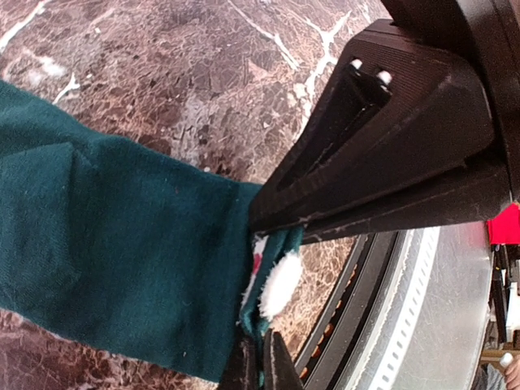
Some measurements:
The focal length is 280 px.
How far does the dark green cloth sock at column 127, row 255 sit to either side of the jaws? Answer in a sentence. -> Laterally, the dark green cloth sock lies away from the gripper tips by 5 cm left.
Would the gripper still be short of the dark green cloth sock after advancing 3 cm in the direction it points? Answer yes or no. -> No
